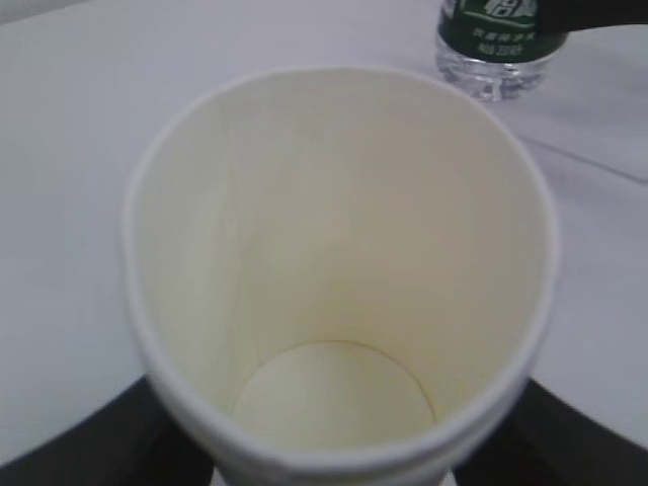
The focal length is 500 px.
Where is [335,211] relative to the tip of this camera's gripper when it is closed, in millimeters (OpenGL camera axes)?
(1, 36, -6)

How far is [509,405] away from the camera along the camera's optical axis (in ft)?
0.26

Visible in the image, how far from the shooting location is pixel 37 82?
321 millimetres

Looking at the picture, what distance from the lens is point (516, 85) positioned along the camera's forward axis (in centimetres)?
28.8

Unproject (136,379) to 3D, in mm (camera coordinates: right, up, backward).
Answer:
(-65, -53, -174)

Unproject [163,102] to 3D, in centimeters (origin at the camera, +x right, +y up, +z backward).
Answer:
(-9.9, 7.7, -31.0)

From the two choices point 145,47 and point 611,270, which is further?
point 145,47

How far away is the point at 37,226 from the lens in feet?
0.74

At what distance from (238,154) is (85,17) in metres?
0.37

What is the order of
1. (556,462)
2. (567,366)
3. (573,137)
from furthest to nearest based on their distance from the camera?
(573,137)
(567,366)
(556,462)

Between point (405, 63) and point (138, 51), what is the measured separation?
0.19 m

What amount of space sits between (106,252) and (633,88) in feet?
1.18

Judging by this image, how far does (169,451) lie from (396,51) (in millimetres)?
358

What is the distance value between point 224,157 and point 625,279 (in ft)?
0.63

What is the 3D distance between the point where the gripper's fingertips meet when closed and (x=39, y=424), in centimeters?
10.6

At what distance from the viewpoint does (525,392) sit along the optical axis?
8.5 centimetres

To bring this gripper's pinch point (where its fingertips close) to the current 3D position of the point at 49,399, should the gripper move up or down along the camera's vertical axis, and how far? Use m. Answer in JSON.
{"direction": "down", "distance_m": 0.026}

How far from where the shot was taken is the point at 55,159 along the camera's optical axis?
0.26m

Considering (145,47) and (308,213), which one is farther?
(145,47)

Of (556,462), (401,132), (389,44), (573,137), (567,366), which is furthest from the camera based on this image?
(389,44)

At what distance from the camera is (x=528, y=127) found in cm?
30.9

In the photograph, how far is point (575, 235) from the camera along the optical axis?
0.777 feet

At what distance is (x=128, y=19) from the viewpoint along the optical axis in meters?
0.40

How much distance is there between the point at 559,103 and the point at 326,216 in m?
0.27

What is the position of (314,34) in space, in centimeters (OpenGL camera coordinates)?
(-0.8, 15.1, -39.6)

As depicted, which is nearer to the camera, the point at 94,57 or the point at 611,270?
the point at 611,270

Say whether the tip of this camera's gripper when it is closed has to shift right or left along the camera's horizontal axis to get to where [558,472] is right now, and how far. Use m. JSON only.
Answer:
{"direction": "right", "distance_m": 0.027}
